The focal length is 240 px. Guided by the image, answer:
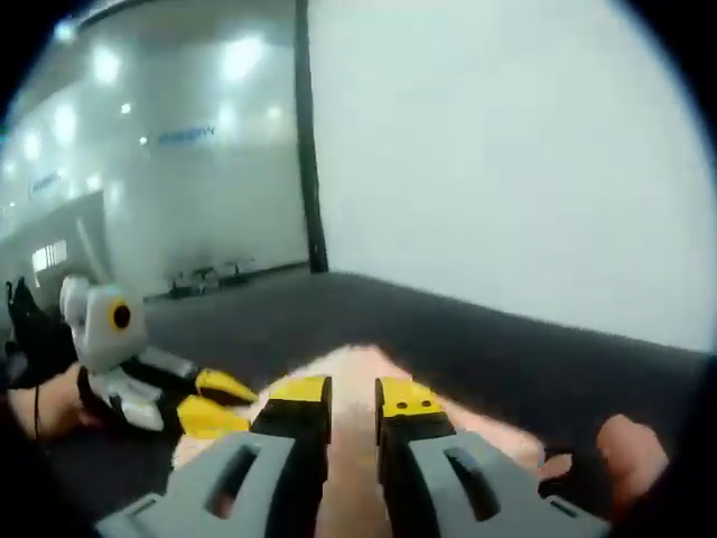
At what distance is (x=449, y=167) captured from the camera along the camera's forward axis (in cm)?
37.5

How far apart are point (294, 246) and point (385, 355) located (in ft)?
2.072

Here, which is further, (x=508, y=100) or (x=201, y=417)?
(x=508, y=100)

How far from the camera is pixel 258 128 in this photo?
2.169ft

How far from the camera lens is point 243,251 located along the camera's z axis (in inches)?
27.93

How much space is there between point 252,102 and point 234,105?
0.067 meters

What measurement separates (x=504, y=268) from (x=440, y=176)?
0.201 meters

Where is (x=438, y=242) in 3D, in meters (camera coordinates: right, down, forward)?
(0.158, -0.050, 0.437)

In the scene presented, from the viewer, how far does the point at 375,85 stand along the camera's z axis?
45.6 centimetres

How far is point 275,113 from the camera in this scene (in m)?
0.683

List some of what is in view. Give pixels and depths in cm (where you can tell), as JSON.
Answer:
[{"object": "towel", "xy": [356, 371]}, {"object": "table", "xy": [504, 348], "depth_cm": 23.1}, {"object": "black post", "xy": [308, 146], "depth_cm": 74.8}]

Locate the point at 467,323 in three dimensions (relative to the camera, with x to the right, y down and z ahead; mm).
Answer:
(163, 80, 314)

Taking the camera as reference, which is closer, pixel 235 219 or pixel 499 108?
pixel 499 108

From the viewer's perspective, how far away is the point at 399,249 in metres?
0.533

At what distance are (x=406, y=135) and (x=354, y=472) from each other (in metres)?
0.528

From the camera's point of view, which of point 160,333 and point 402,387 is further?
point 160,333

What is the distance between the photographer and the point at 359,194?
1.998 feet

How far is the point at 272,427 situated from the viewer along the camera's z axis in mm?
65
